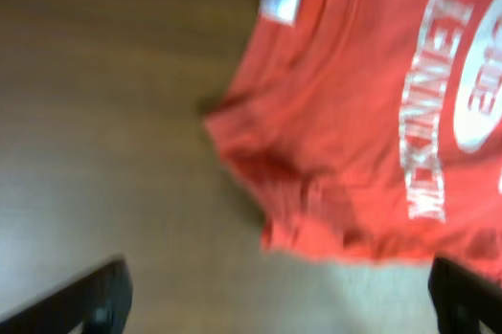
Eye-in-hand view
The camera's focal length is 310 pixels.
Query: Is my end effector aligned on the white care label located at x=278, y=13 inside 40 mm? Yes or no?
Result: no
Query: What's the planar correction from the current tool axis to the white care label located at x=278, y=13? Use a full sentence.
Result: To center the white care label located at x=278, y=13 on the tool axis, the gripper moves 0.2 cm to the left and 7.0 cm up.
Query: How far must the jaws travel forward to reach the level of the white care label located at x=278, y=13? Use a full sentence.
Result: Along the tool axis, the white care label located at x=278, y=13 sits beyond the tool tip by 17.4 cm.
